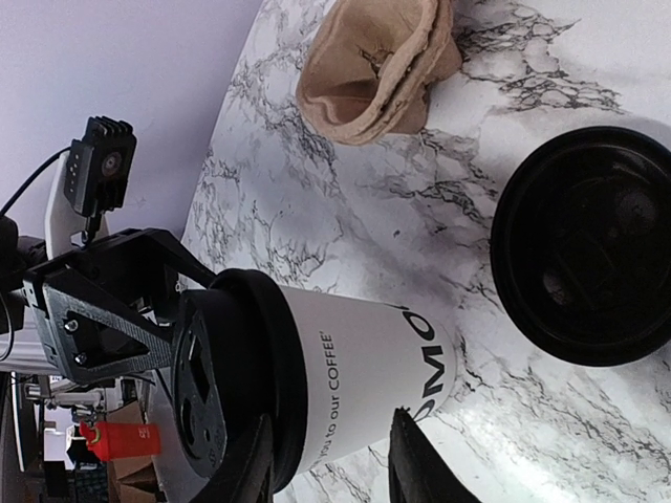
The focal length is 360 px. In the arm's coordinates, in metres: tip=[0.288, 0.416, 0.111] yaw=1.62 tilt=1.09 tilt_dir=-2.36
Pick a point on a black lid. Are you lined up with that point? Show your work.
Black lid: at (581, 231)
Where the gripper would land if lowered straight down: (491, 388)
Offset right in the picture ≈ 0.053 m
Offset up in the picture ≈ 0.064 m
Picture right, in the arm's axes = (cos(yaw), sin(yaw)) = (cos(1.62), sin(1.62)) = (-0.049, 0.999)
Picture up, in the arm's axes = (-sin(yaw), cos(yaw)) = (-0.999, -0.049)
Move = offset right × picture right + offset up × picture up = 0.053 × (-0.049, 0.999) + 0.064 × (-0.999, -0.049) = (-0.067, 0.050) m
Target = tip + move = (0.288, 0.416) + (-0.067, 0.050) = (0.221, 0.466) m
Distance to move = √((-0.067)² + 0.050²) = 0.084 m
Lined up (within 0.02 m)? 0.084 ≥ 0.02, so no
